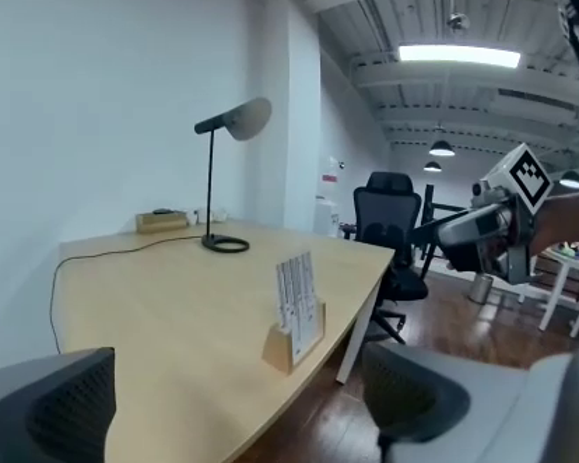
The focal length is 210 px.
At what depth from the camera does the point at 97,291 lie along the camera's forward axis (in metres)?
0.313

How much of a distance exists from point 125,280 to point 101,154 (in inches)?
26.79

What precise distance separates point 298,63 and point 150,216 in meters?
1.513

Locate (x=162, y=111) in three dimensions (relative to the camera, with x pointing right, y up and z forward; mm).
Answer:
(-606, 627, 864)

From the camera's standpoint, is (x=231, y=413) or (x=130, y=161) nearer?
(x=231, y=413)

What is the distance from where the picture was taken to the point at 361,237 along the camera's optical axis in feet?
5.322

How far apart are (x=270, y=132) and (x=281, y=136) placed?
10.1 cm

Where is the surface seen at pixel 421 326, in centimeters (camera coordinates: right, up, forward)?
(112.4, -75.7, 159.6)

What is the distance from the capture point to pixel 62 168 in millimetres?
525

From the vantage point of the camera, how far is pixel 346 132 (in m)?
3.022

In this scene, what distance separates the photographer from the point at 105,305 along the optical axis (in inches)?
11.06

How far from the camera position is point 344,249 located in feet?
2.692

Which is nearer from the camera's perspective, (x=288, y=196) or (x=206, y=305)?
(x=206, y=305)

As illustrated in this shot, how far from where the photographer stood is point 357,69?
287.2 centimetres

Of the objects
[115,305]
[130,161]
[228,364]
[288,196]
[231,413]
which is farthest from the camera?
[288,196]

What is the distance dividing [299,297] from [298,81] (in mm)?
1671

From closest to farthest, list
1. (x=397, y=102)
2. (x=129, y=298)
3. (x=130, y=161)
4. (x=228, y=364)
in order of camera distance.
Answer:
(x=228, y=364)
(x=129, y=298)
(x=130, y=161)
(x=397, y=102)

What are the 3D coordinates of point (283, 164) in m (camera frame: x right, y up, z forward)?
(-0.034, 0.468, 1.456)

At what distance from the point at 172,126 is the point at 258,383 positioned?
117.0 centimetres

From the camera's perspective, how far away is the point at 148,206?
0.897 metres

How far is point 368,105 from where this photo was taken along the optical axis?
3760mm

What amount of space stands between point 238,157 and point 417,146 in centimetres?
541.1
